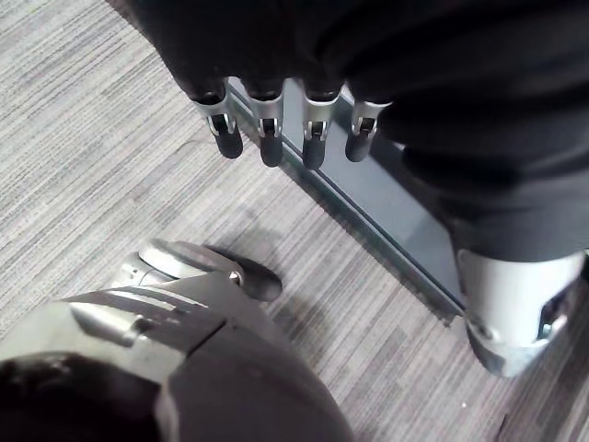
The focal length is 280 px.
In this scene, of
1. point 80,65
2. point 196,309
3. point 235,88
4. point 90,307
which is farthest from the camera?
point 80,65

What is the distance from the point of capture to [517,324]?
3.82 inches

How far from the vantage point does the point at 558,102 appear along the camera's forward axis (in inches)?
2.04

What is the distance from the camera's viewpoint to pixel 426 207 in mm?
493

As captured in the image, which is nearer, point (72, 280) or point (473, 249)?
point (473, 249)

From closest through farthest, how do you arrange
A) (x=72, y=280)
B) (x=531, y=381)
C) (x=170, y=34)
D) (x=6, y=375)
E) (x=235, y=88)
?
(x=170, y=34) → (x=6, y=375) → (x=235, y=88) → (x=72, y=280) → (x=531, y=381)

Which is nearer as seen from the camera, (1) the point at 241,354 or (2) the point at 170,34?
(2) the point at 170,34

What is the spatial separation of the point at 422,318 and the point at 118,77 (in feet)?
2.604

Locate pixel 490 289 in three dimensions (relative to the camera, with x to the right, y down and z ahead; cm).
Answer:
(6.2, 2.0, 9.3)

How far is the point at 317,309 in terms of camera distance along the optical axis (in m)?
0.573

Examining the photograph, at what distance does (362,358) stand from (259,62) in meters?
0.599

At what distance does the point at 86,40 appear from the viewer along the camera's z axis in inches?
21.62

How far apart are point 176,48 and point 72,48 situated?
69.4cm

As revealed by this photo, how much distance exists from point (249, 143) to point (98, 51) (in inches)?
13.40

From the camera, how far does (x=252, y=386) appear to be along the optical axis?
5.12 inches

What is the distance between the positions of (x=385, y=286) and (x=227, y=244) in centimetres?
34.2

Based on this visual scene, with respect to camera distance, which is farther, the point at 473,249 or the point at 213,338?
the point at 213,338

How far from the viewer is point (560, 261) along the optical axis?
7.9 centimetres

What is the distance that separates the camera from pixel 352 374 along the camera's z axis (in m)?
0.565

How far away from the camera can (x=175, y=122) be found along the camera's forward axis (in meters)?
0.566

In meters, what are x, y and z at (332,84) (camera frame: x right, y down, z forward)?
(0.010, -0.049, 0.095)

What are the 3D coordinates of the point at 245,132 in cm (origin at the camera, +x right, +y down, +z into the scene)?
(-12.1, -20.3, 59.1)

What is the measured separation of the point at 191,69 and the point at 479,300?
0.121 m
